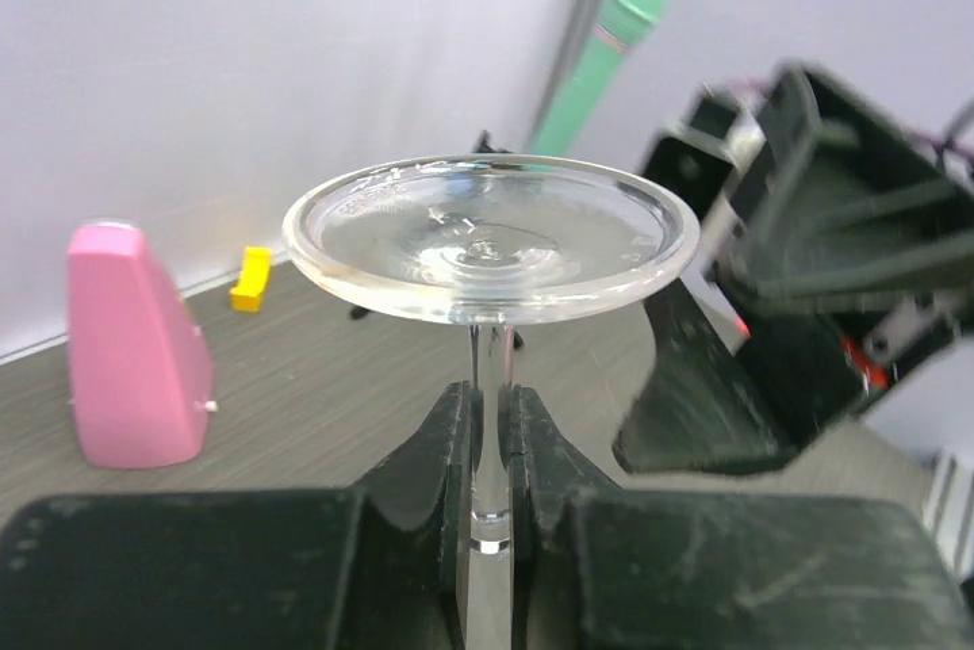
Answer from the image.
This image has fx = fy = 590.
The real-world width of the pink block is close to 111 millimetres.
The pink block has a depth from the camera of 411 millimetres.
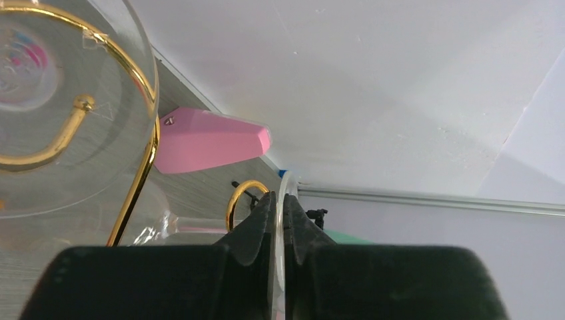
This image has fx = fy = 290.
The pink block has a depth from the camera of 447 millimetres.
